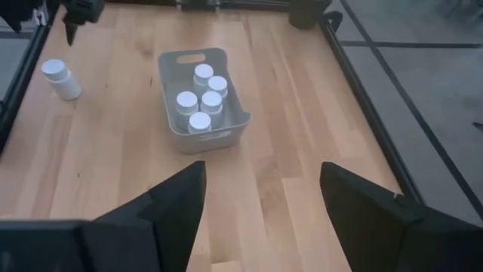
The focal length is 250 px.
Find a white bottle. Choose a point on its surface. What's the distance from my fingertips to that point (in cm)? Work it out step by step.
Where the fingertips would meet: at (264, 177), depth ≈ 10.9 cm
White bottle: at (56, 71), depth ≈ 42.3 cm
Forward = object depth − fingertip depth = 42.3 − 10.9 = 31.4 cm
Right of the fingertips ≈ -33.2 cm
Down from the fingertips ≈ -13.0 cm
Total distance = √(forward² + right² + down²) = √(31.4² + (-33.2)² + (-13.0)²) = 47.5 cm
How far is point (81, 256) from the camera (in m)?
0.04
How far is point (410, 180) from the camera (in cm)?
48.1
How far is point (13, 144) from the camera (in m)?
0.42
